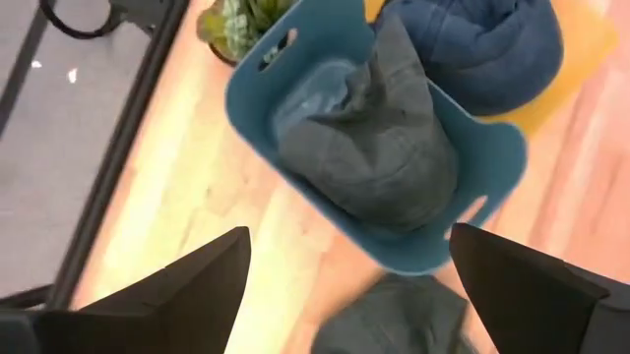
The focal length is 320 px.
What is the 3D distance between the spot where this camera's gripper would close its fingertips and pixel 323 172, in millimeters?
202

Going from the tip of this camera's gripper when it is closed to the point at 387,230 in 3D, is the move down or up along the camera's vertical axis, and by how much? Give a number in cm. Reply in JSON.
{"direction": "down", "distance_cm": 4.4}

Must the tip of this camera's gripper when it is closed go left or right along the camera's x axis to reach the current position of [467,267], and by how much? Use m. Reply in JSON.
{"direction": "right", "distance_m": 0.035}

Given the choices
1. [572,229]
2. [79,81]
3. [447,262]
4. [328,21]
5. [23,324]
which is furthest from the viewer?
[79,81]

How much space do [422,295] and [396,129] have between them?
8.12 inches

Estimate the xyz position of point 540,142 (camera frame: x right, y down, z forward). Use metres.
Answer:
(0.293, -0.051, 0.415)

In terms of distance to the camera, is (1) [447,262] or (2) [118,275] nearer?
(1) [447,262]

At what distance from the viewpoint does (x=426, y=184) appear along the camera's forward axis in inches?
14.02

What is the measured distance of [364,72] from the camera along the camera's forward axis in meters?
0.340

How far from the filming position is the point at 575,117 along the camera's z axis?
414 mm

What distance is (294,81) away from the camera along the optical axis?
1.386 ft

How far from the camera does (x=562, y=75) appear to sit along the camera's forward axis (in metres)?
0.371

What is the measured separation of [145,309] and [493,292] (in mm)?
83

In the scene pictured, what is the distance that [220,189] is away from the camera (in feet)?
1.420

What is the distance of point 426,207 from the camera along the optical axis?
14.75 inches

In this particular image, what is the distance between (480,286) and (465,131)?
1.024 feet

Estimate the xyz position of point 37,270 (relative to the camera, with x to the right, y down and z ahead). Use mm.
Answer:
(-1154, 373, 1302)

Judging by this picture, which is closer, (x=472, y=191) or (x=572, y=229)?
(x=472, y=191)

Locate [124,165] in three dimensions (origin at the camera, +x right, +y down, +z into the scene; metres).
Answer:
(-0.270, -0.021, 0.442)

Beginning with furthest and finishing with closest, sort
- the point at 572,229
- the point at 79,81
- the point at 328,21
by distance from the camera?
1. the point at 79,81
2. the point at 572,229
3. the point at 328,21

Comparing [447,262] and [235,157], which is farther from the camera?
[235,157]

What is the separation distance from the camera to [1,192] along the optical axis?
1.345 metres

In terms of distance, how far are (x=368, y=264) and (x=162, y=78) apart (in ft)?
1.250

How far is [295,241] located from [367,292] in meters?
0.111

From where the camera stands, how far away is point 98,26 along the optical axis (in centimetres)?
131.9

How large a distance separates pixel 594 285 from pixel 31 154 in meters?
1.813

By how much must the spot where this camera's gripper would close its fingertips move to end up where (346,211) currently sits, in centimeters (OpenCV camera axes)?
(2.6, 2.0, 28.6)
